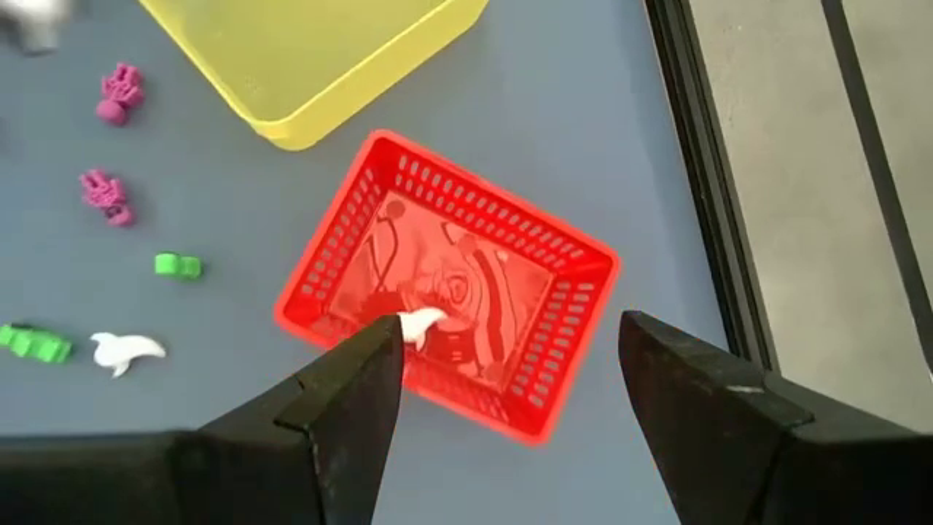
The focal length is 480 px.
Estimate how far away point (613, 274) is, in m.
0.256
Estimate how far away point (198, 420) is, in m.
0.268
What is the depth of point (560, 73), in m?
0.329
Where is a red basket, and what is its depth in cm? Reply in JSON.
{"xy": [429, 241], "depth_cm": 29.7}
